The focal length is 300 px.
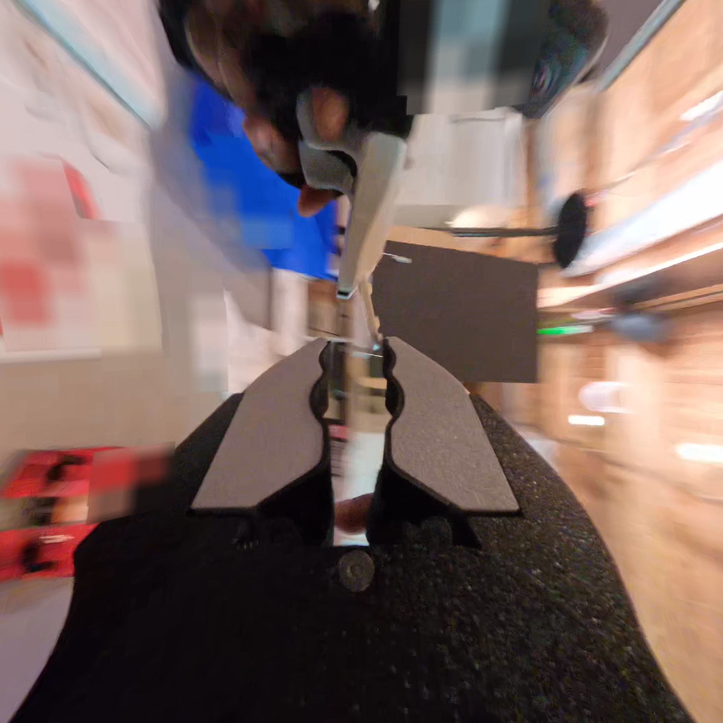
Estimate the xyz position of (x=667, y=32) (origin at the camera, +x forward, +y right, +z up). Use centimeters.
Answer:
(261.8, 264.4, 284.2)

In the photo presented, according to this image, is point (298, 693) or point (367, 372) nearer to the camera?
point (298, 693)

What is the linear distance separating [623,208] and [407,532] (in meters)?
3.98

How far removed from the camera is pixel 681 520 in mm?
2559

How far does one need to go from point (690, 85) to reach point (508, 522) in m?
4.22

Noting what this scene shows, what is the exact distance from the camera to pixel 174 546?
2.22 inches

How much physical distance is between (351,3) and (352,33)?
0.057 feet

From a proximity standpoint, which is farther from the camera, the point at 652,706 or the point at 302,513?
the point at 302,513

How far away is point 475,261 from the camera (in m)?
0.67

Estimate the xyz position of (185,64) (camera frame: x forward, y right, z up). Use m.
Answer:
(0.157, -0.091, 0.154)

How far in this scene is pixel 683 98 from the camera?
2.50m

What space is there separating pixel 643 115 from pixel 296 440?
4.38 metres

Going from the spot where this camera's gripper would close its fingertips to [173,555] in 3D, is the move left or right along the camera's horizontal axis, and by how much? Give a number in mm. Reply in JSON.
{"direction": "left", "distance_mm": 33}

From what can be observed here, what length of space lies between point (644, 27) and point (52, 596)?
41.07 inches

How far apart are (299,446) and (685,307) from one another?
3.71 meters

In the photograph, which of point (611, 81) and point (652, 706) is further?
point (611, 81)

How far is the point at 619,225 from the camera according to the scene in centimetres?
222.4

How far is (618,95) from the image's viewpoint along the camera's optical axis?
2.94 metres

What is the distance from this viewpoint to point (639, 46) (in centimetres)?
56.9

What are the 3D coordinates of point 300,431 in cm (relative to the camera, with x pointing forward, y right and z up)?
(8.0, -1.6, -1.8)

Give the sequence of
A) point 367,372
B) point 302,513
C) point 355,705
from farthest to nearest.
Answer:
point 367,372, point 302,513, point 355,705

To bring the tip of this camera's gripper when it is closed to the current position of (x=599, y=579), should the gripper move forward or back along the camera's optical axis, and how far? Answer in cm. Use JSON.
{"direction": "back", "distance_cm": 9.2}

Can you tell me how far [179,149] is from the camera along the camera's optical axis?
28.5cm

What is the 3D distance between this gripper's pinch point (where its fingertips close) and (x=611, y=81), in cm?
91.8

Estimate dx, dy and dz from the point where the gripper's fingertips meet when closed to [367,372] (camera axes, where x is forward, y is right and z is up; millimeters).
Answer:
(475, 14, -33)

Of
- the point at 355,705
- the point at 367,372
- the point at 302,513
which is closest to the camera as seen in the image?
the point at 355,705

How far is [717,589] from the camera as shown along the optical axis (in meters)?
2.31
